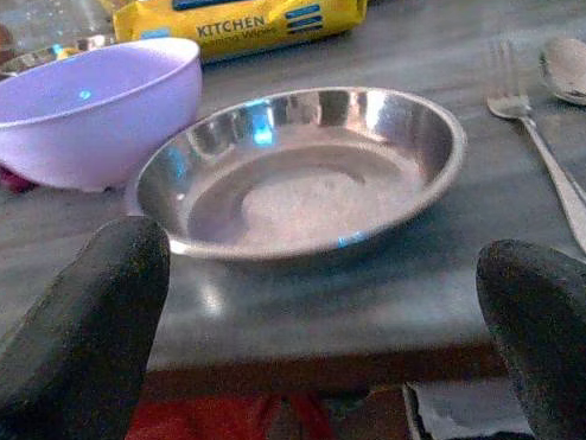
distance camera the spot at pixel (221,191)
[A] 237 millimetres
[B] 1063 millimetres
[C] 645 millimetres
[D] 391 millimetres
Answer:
[A]
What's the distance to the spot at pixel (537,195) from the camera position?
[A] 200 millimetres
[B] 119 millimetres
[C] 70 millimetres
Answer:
[A]
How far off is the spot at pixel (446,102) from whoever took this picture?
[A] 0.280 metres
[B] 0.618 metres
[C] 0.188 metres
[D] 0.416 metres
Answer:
[A]
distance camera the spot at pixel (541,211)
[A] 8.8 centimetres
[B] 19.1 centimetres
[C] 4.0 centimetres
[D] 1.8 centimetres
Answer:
[B]
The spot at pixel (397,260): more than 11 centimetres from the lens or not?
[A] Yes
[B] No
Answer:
[A]
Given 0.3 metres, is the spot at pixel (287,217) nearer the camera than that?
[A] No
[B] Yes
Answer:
[B]
